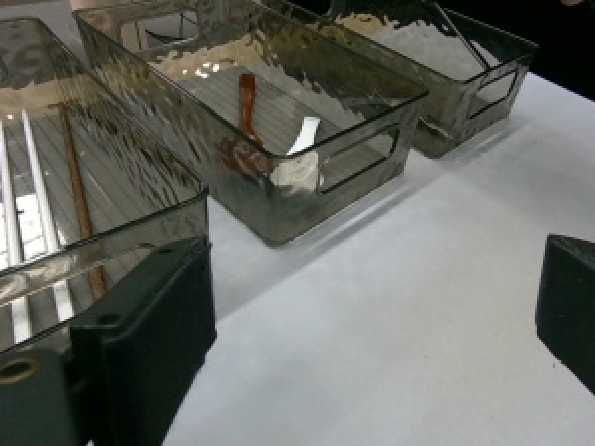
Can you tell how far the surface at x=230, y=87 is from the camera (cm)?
45.5
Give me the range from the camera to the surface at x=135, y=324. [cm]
6.7
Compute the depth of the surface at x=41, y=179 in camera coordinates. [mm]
332
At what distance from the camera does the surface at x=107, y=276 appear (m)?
0.273
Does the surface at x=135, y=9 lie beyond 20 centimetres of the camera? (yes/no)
Yes.
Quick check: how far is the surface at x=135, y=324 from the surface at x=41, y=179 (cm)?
31.2
